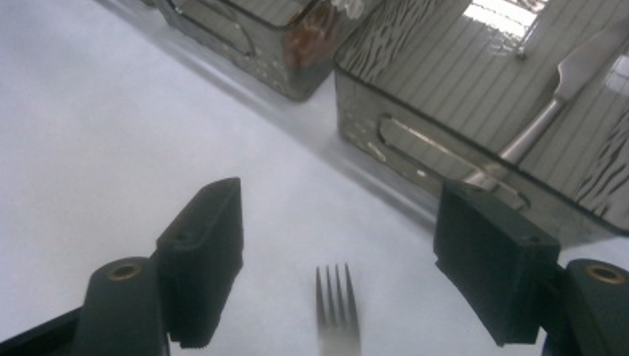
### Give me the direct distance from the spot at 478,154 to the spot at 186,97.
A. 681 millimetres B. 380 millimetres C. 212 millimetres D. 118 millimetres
C.

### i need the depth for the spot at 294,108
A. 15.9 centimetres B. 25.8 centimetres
B.

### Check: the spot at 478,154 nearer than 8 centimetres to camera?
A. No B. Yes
A.

